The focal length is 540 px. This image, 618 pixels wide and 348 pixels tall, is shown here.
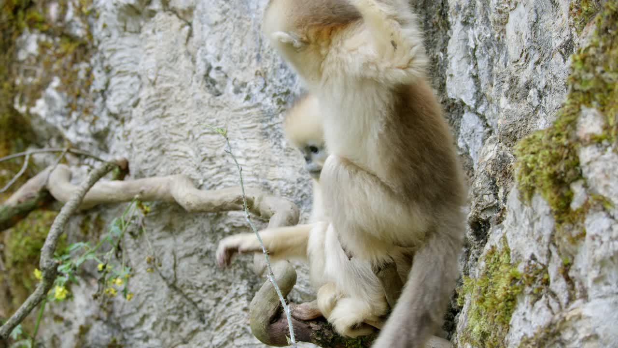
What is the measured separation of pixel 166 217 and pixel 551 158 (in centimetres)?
377

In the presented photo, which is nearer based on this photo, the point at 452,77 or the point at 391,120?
the point at 391,120

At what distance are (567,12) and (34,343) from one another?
16.9 ft

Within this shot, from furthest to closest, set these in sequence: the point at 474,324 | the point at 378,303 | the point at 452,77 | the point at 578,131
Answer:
1. the point at 452,77
2. the point at 378,303
3. the point at 474,324
4. the point at 578,131

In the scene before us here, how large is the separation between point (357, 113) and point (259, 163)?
2.09 metres

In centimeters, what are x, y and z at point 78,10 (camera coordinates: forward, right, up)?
(539, -229, 163)

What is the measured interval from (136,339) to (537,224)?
4.15 m

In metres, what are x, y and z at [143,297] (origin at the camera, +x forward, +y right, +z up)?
(4.96, -1.52, -1.12)

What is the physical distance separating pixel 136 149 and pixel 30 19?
6.39 ft

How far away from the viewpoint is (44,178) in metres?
5.17

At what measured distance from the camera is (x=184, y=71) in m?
4.85

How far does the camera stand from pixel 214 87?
471 cm

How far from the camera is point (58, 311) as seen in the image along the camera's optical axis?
538 cm

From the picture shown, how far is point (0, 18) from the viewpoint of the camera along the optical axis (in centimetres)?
566

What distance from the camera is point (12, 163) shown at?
5.76m

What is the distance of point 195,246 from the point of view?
4824 millimetres

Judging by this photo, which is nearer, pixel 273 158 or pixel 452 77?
pixel 452 77

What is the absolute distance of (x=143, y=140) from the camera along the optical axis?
4969mm

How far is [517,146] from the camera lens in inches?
76.5

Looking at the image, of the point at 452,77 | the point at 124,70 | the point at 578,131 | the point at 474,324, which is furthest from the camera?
the point at 124,70

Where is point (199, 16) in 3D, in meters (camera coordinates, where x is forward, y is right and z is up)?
(4.79, -0.97, 1.39)

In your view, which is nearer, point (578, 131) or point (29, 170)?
point (578, 131)

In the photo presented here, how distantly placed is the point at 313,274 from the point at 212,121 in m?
1.96
